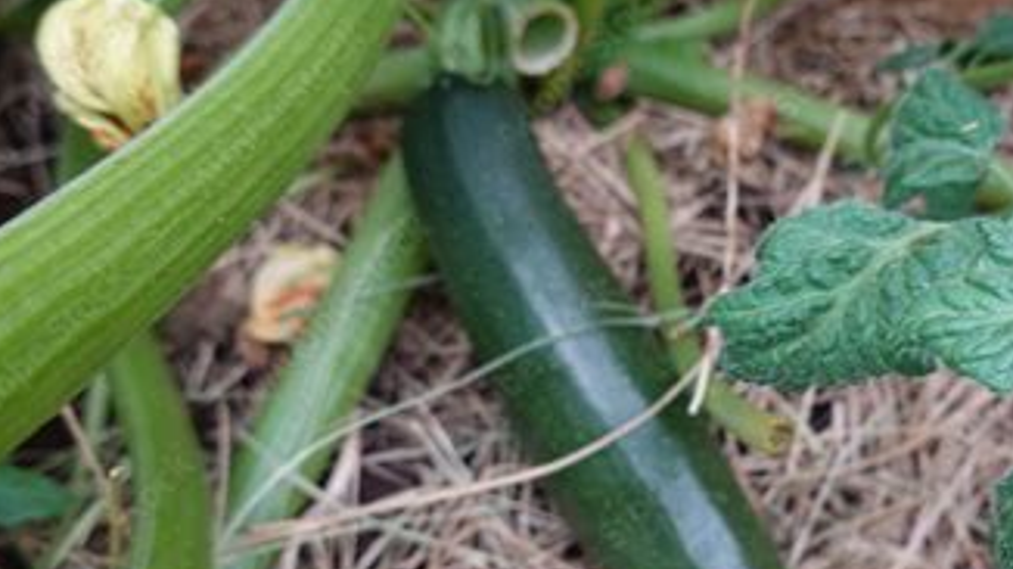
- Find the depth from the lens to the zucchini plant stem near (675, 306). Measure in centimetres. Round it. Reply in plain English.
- That's 79 cm.
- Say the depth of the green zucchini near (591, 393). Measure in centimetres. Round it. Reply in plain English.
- Around 75 cm.
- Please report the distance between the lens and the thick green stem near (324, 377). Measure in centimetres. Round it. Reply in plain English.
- Somewhere near 78 cm.
